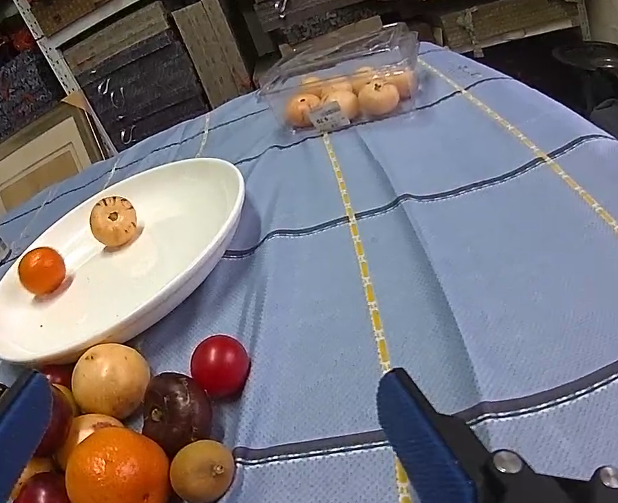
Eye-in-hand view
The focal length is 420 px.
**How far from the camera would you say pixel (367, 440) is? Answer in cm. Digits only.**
16.8

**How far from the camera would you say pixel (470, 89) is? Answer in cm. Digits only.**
40.4

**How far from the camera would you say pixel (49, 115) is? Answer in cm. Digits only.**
122.0

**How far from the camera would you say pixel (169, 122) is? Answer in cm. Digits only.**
136.8

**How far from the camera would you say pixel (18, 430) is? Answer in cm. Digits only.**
7.5

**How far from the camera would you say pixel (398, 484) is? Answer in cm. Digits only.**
14.7

